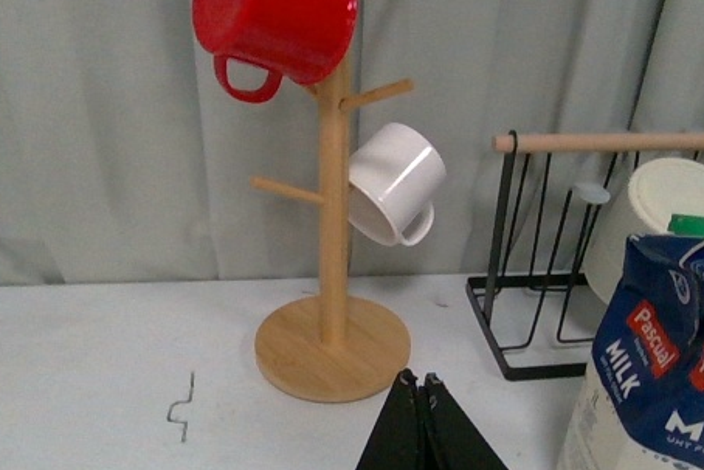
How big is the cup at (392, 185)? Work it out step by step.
Real size ≈ 9.0 cm
Edges: (378, 243), (407, 127)
Size in pixels = √((407 − 378)² + (243 − 127)²) = 120 px
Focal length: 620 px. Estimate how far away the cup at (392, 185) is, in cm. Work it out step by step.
Distance from the camera = focal length × real size ÷ size in pixels = 620 × 9.0 ÷ 120 = 46.5 cm
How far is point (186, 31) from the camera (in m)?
0.452
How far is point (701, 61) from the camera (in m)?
0.497
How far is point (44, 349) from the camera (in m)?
0.503
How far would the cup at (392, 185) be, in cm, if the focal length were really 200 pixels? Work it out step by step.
Distance from the camera = focal length × real size ÷ size in pixels = 200 × 9.0 ÷ 120 = 15.0 cm
